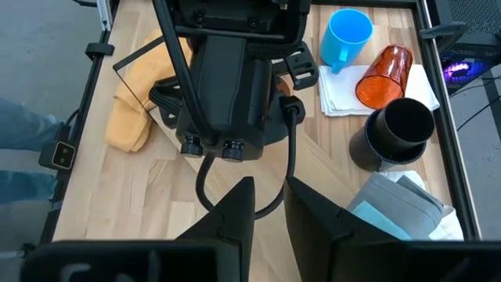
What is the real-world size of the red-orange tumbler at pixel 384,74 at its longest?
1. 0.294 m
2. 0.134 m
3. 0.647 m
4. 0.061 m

2.

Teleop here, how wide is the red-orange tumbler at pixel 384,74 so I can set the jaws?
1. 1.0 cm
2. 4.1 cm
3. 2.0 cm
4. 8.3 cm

4.

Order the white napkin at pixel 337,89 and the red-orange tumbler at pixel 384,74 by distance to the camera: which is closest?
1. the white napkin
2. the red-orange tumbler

2.

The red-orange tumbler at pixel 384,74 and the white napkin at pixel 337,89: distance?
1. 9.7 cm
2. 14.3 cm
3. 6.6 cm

1.

